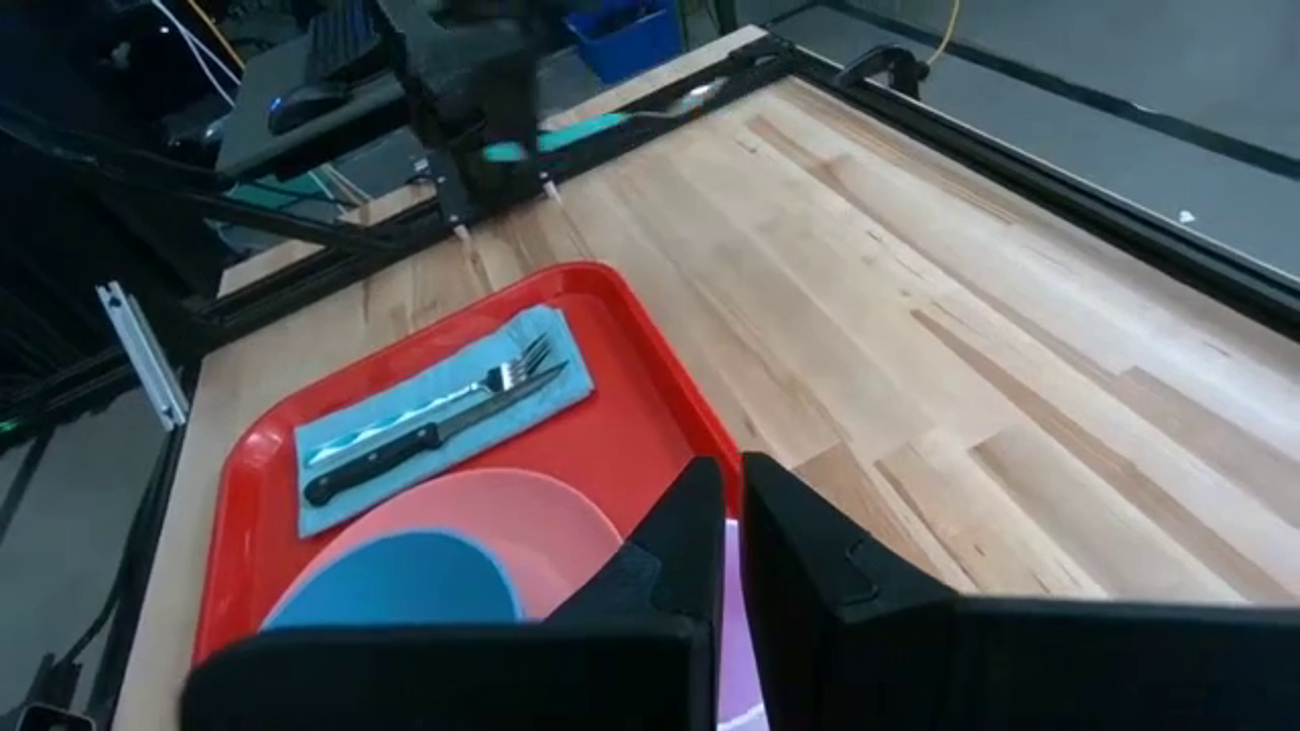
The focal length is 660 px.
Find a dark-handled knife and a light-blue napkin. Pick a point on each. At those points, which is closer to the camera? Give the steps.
Dark-handled knife: at (427, 437), depth ≈ 48.8 cm
Light-blue napkin: at (484, 354), depth ≈ 54.4 cm
Compare the depths: 48.8 < 54.4
Closer to the camera: dark-handled knife
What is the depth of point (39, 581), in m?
1.80
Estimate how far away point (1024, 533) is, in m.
0.34
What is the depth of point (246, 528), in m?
0.48
